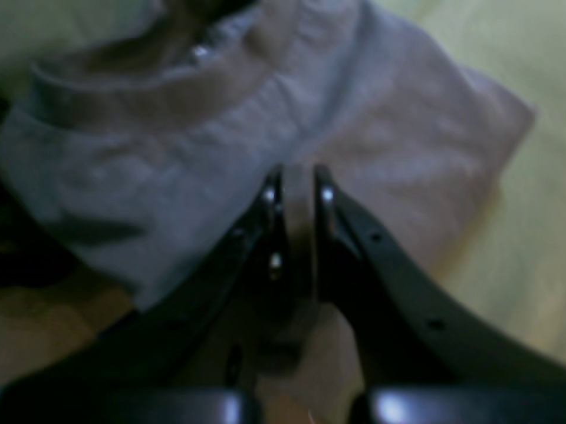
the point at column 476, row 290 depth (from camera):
161 mm
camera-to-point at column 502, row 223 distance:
170 mm
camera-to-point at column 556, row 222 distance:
166 mm
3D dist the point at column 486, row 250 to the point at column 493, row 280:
16 mm
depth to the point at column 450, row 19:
203 mm
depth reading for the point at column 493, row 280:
162 mm
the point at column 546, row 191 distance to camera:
172 mm
